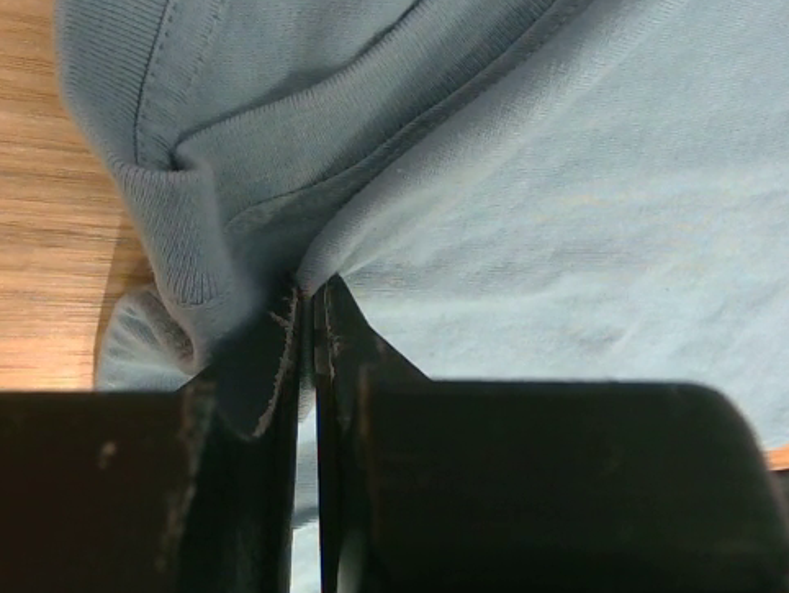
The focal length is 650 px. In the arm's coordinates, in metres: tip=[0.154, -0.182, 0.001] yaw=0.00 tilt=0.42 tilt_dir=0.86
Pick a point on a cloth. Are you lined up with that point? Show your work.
Cloth: at (508, 72)
Going straight down, the gripper lands at: (311, 290)
Gap right in the picture: about 0.041 m
Gap up in the picture: about 0.050 m
Picture right, in the arm's axes = (cos(yaw), sin(yaw)) = (cos(0.00), sin(0.00)) = (1.000, 0.000)
Picture up, in the arm's axes = (-sin(yaw), cos(yaw)) = (0.000, 1.000)
Move = gap right * picture right + gap up * picture up = 0.041 * (1.000, 0.000) + 0.050 * (0.000, 1.000) = (0.041, 0.050) m
New position = tip + move = (0.154, -0.182) + (0.041, 0.050) = (0.195, -0.132) m
Length of the move = sqrt(0.041^2 + 0.050^2) = 0.065 m
Lined up (within 0.02 m)? 0.065 >= 0.02, so no
